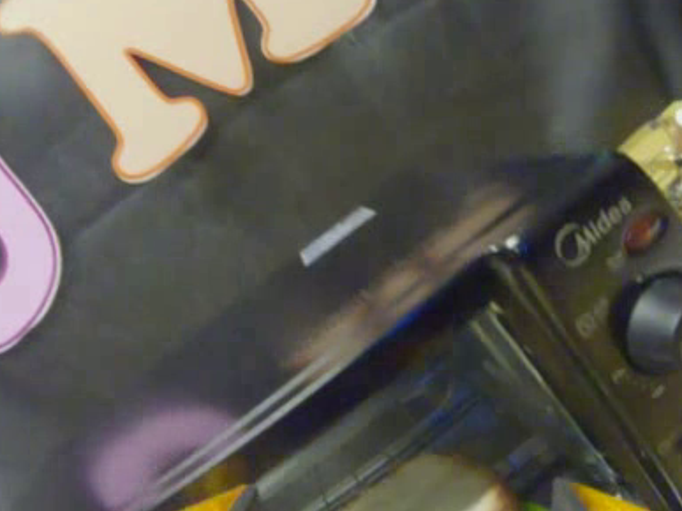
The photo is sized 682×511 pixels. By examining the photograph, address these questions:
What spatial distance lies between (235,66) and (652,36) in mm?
577

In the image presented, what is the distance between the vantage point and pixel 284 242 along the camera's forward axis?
0.61 meters

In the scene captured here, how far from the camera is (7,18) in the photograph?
519mm

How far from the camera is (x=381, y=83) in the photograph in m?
0.62

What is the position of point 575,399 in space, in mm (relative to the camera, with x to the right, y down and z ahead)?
(62, 45, 142)

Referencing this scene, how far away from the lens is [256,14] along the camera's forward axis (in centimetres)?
57.7

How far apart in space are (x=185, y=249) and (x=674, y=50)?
73.3 centimetres

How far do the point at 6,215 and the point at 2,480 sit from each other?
370mm

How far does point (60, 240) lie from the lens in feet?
1.86

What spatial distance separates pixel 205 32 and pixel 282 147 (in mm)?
169

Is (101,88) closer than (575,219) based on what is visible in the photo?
No

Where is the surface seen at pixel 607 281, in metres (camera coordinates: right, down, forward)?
(0.068, 0.007, 0.137)

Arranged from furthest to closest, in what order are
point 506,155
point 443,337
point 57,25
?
point 506,155 > point 57,25 > point 443,337

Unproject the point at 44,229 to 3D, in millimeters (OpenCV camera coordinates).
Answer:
(-318, -32, 562)

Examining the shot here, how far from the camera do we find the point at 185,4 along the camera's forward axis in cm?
55.7

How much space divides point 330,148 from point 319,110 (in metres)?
0.05

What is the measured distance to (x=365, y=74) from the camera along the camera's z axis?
2.006 feet

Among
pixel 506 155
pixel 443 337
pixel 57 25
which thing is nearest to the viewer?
pixel 443 337

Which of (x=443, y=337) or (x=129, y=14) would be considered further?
(x=129, y=14)

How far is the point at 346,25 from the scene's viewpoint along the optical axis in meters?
0.60

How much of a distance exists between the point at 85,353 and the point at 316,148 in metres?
0.36

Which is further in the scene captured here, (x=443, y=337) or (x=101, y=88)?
(x=101, y=88)

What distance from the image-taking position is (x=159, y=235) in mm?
586
